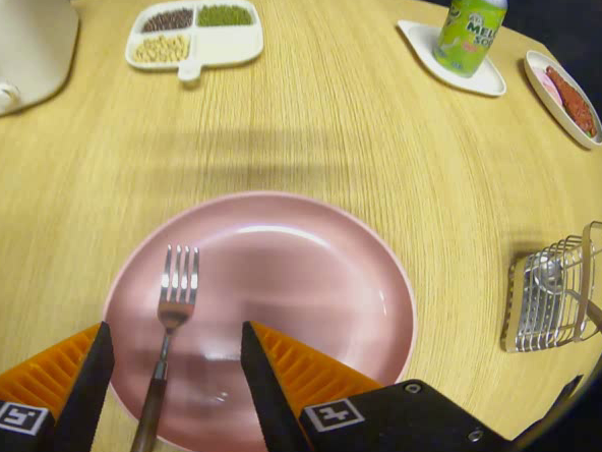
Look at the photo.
Q1. Camera-to-fork at pixel (164, 351) range?
1. 188 mm 2. 657 mm 3. 100 mm 4. 351 mm
A1. 1

Q2. Say the depth of the white toaster at pixel (5, 39).
1. 99 mm 2. 167 mm
A2. 2

Q3. I'd like to know which is nearer the camera: the pale wood-grain table at pixel (25, 223) or pixel (124, 348).
1. pixel (124, 348) 2. the pale wood-grain table at pixel (25, 223)
A3. 1

Q4. Give me the depth of pixel (87, 384).
1. 86 mm 2. 131 mm 3. 56 mm
A4. 1

Q5. How far away from the viewer does pixel (148, 384) sit?
1. 90 mm 2. 312 mm 3. 168 mm
A5. 3

